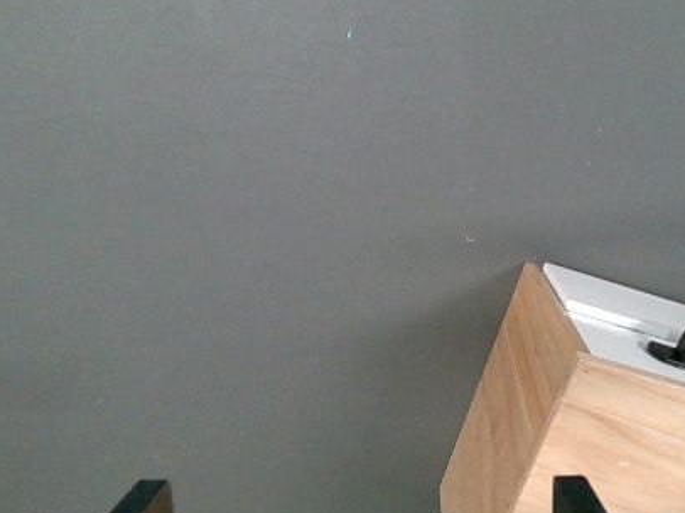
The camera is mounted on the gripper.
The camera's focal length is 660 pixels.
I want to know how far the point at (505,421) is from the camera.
About 50 cm
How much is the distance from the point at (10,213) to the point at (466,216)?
About 42 cm
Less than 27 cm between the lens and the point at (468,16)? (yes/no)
No
